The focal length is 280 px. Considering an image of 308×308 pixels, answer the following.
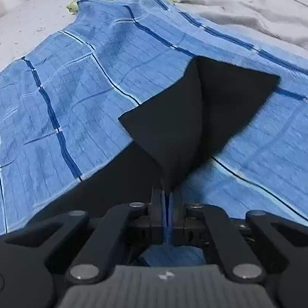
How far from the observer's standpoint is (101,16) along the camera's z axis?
0.45m

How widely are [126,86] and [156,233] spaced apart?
28.0 centimetres

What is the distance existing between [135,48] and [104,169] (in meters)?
0.22

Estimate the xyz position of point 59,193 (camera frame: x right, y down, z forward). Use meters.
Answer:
(-0.096, 0.042, 0.275)

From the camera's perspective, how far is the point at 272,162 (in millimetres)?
212

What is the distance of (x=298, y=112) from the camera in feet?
0.75

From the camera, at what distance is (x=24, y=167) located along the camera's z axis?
0.32 m

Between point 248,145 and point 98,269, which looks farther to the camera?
point 248,145

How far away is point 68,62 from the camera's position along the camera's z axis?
16.49 inches

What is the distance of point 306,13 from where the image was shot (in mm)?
322

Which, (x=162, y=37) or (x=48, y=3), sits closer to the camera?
(x=162, y=37)

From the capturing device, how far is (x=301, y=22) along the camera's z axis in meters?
0.31

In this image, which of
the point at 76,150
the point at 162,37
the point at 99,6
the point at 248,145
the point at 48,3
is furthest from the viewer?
the point at 48,3

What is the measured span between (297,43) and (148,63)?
0.644 ft

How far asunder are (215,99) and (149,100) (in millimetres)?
74

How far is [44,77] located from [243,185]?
366mm

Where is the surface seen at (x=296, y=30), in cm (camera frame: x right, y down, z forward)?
(17.9, -15.1, 29.6)

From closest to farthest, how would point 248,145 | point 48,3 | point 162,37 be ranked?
1. point 248,145
2. point 162,37
3. point 48,3

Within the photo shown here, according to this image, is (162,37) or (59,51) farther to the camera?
(59,51)

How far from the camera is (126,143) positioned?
0.29 metres

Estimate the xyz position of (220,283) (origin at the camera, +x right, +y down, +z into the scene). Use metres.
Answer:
(0.014, 0.028, 0.055)

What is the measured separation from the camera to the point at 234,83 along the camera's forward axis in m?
0.28

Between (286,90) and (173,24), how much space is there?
22.9 centimetres
